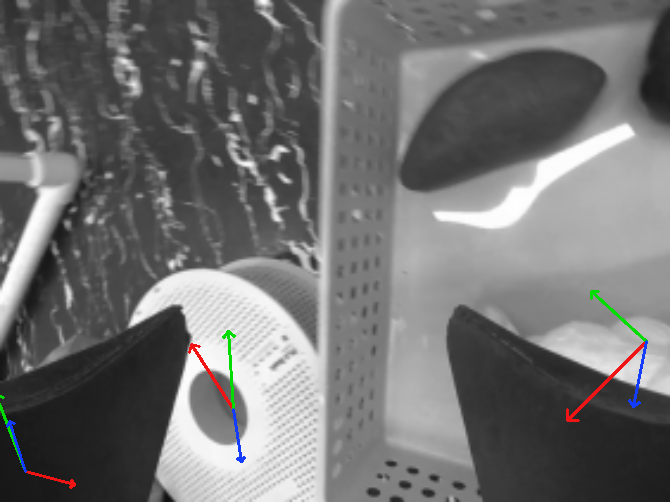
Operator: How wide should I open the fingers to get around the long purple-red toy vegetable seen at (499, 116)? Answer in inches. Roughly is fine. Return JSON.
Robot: {"result_in": 2}
